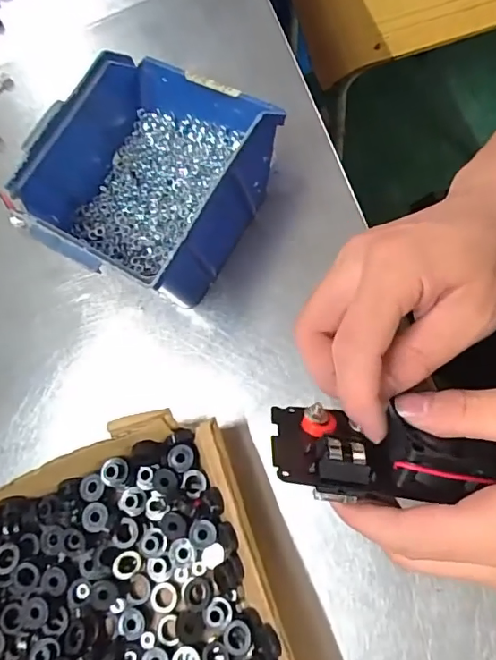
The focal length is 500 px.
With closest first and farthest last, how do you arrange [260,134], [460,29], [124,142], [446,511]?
[446,511] < [260,134] < [124,142] < [460,29]

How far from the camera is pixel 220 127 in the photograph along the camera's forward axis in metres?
0.330

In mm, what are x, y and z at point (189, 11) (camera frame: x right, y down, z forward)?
(-47, -262, 400)

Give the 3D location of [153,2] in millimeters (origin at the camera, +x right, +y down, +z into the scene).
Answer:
(-77, -274, 409)

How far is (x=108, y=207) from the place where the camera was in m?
0.356

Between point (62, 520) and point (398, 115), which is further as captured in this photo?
point (398, 115)

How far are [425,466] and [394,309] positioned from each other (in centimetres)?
6.5

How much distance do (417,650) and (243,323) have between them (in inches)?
7.84

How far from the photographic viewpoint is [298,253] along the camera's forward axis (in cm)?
32.6

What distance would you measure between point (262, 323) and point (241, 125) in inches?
5.07

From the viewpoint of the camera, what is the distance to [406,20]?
75.3 cm

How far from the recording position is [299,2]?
0.797 meters

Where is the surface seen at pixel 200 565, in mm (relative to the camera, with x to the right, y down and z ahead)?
(-24, 127, 282)

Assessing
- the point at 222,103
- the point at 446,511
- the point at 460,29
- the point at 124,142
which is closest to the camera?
the point at 446,511

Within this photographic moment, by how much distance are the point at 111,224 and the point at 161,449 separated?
0.520 ft

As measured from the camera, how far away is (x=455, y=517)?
18.6 cm

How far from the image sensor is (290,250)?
0.327 meters

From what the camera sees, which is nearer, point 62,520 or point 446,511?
point 446,511

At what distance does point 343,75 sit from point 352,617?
755mm

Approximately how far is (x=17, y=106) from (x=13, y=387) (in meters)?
0.230

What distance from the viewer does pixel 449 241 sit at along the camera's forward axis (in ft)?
0.676

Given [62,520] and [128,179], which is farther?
[128,179]

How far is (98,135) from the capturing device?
342mm
